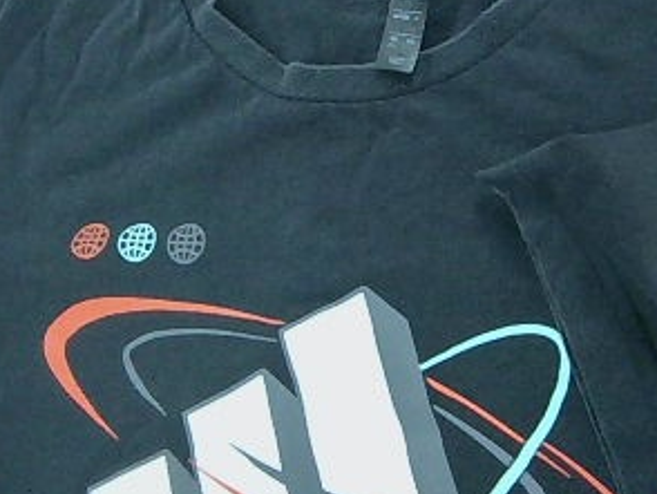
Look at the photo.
Depth reading at the spot at x=253, y=253? Give it in cm. Digits only. 41.4
Give me the range from the camera to the spot at x=653, y=57. Give it in cm. Digits only. 37.1
Calculate the distance from the spot at x=606, y=434 to the spot at x=410, y=459. Give it in cm. Digits only. 6.9
Could you work out the distance between the spot at x=45, y=278 and the spot at x=367, y=361? Give it in cm. Digits only. 15.5
The spot at x=653, y=57 and the spot at x=43, y=387: distance? Give it in cm. Digits only. 27.6
As seen in the photo, which lies farther from the camera: the spot at x=410, y=459 or the spot at x=43, y=387? spot at x=43, y=387
